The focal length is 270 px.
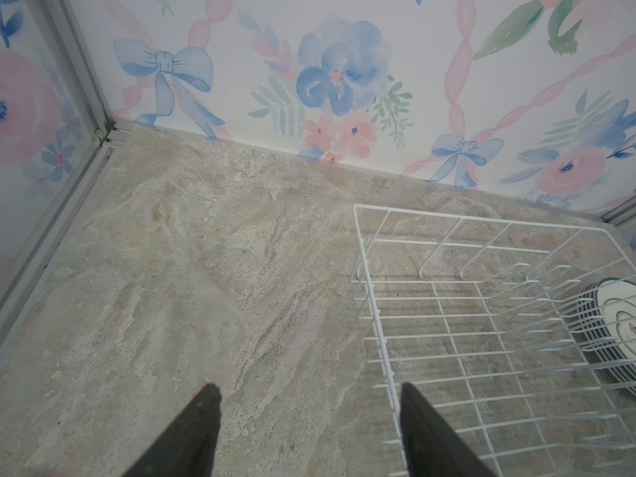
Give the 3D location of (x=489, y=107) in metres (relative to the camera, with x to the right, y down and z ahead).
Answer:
(0.309, -0.221, 0.499)

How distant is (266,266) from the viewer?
37.7 cm

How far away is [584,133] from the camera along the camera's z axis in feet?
1.800

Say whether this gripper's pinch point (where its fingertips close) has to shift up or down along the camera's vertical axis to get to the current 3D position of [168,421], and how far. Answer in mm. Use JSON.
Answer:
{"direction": "down", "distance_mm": 118}

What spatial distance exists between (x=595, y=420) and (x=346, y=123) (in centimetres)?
57.0

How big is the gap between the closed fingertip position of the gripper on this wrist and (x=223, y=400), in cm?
23.7

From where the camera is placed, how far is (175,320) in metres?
0.308

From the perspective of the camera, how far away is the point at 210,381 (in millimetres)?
286

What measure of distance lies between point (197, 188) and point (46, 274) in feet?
0.675

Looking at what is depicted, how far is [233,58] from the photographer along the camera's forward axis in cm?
41.5

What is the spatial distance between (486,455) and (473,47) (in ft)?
1.730

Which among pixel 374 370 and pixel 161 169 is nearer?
pixel 374 370

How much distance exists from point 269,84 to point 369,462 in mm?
510

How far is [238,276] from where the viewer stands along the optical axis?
1.178 feet

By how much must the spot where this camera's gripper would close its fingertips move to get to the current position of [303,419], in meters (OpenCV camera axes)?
(-0.013, 0.133, 0.197)

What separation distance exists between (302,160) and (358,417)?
0.404 meters

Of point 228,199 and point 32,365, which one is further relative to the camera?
point 228,199

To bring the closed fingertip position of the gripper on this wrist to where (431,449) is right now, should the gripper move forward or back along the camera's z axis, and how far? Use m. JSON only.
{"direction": "back", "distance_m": 0.023}

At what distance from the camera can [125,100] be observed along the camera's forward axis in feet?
1.485

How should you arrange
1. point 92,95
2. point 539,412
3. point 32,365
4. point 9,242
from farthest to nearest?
point 92,95, point 539,412, point 9,242, point 32,365

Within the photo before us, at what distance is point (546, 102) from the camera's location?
1.627ft

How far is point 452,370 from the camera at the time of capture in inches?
14.48

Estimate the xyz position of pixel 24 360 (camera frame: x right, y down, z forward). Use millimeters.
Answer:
(-292, 113, 253)

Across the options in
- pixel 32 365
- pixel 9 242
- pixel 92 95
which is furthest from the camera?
pixel 92 95

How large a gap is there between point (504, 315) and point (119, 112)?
0.734m

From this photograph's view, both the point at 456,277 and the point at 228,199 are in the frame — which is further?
the point at 456,277

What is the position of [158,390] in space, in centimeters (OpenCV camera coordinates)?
(-16.6, 14.8, 26.9)
